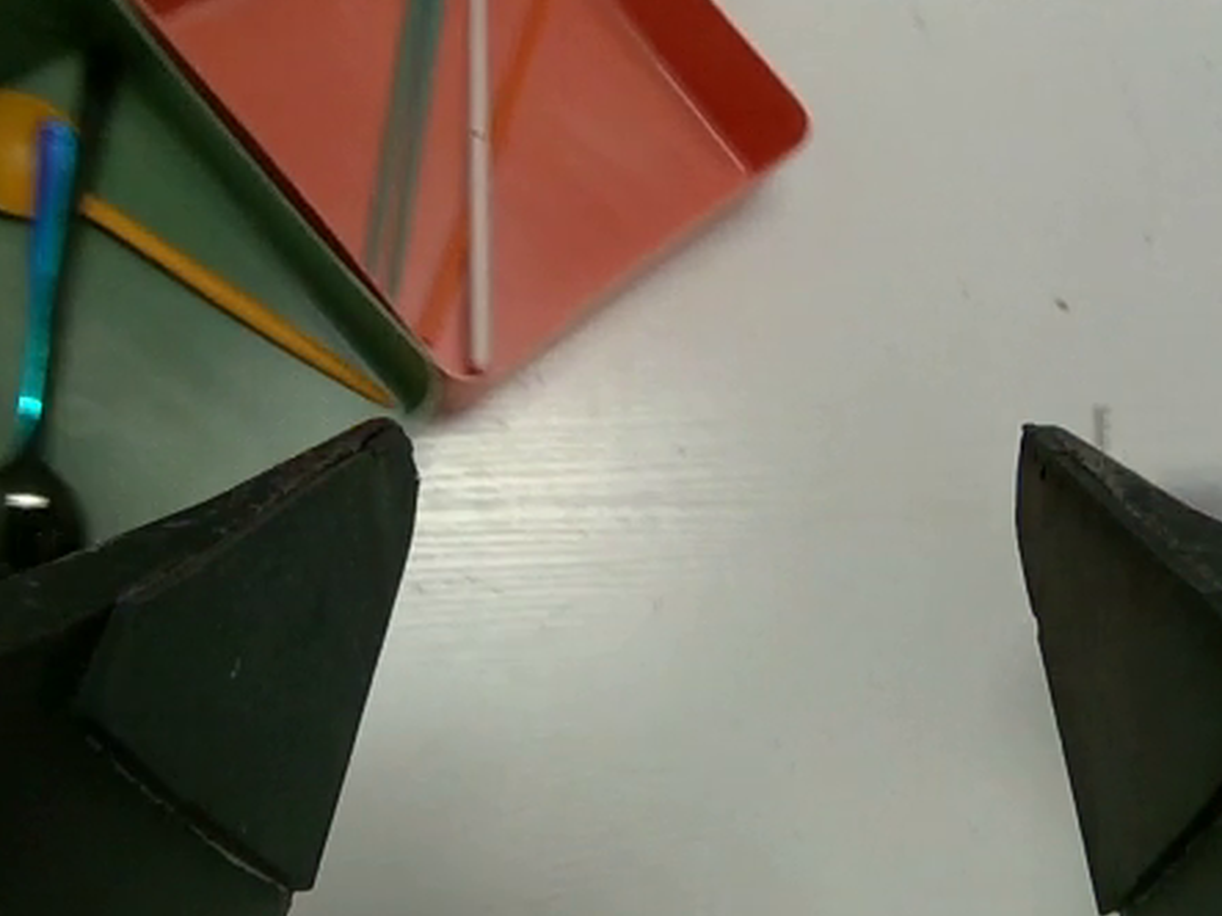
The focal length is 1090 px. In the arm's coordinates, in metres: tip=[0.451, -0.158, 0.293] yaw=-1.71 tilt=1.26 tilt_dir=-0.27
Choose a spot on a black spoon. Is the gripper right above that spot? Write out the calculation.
Black spoon: pixel (17, 520)
Where the gripper would land: (432, 611)
Gap right in the image ≈ -0.135 m
Gap up in the image ≈ 0.022 m
Image right, in the arm's axes = (cos(yaw), sin(yaw)) = (cos(-1.71), sin(-1.71)) = (-0.139, -0.990)
Image up, in the arm's axes = (-sin(yaw), cos(yaw)) = (0.990, -0.139)
Move = gap right × image right + gap up × image up = -0.135 × (-0.139, -0.990) + 0.022 × (0.990, -0.139) = (0.041, 0.131) m
Goal = tip + move = (0.451, -0.158) + (0.041, 0.131) = (0.492, -0.027) m
Length of the move = √(0.041² + 0.131²) = 0.137 m
Lined up (within 0.02 m)? 0.137 ≥ 0.02, so no
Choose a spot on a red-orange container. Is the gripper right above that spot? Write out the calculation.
Red-orange container: pixel (638, 114)
Where the gripper would land: (432, 611)
Gap right in the image ≈ 0.065 m
Gap up in the image ≈ 0.216 m
Image right, in the arm's axes = (cos(yaw), sin(yaw)) = (cos(-1.71), sin(-1.71)) = (-0.139, -0.990)
Image up, in the arm's axes = (-sin(yaw), cos(yaw)) = (0.990, -0.139)
Move = gap right × image right + gap up × image up = 0.065 × (-0.139, -0.990) + 0.216 × (0.990, -0.139) = (0.205, -0.094) m
Goal = tip + move = (0.451, -0.158) + (0.205, -0.094) = (0.656, -0.252) m
Length of the move = √(0.205² + (-0.094)²) = 0.226 m
Lined up (within 0.02 m)? 0.226 ≥ 0.02, so no
